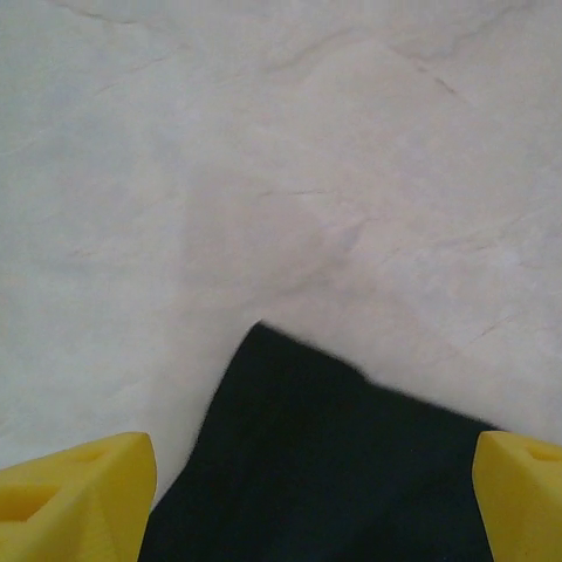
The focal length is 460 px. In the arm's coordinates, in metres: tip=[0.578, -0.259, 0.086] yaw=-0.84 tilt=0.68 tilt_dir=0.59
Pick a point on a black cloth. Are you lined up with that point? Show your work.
Black cloth: at (315, 465)
Where the gripper would land, going straight down: (294, 431)
Gap right in the image ≈ 0.006 m
Gap up in the image ≈ -0.011 m
Image right, in the arm's axes = (cos(yaw), sin(yaw)) = (cos(-0.84), sin(-0.84)) = (0.667, -0.745)
Image up, in the arm's axes = (-sin(yaw), cos(yaw)) = (0.745, 0.667)
Move = gap right × image right + gap up × image up = 0.006 × (0.667, -0.745) + (-0.011) × (0.745, 0.667) = (-0.004, -0.012) m
New position = tip + move = (0.578, -0.259) + (-0.004, -0.012) = (0.574, -0.271) m
Length of the move = √((-0.004)² + (-0.012)²) = 0.013 m
Lined up (within 0.02 m)? 0.013 < 0.02, so yes
